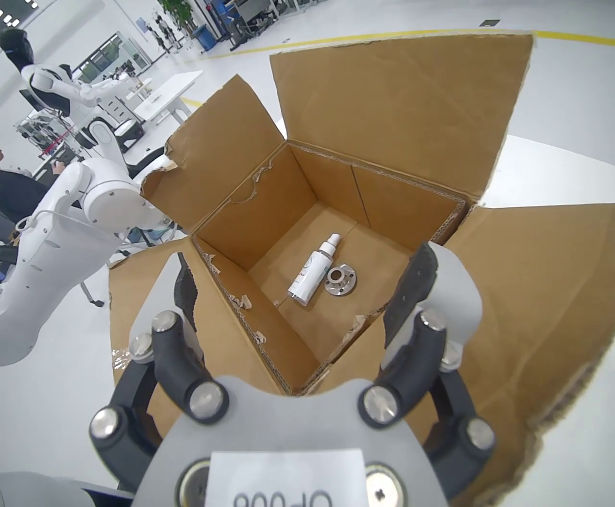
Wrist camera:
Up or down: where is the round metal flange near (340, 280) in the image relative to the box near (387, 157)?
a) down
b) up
a)
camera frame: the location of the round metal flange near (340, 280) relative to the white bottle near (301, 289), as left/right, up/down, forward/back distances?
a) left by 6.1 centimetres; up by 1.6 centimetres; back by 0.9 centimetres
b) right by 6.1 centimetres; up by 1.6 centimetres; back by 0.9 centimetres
b)
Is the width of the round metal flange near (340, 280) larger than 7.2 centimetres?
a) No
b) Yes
a)
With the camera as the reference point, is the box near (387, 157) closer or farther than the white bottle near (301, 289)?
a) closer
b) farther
a)
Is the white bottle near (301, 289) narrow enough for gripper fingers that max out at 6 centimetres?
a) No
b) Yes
b)
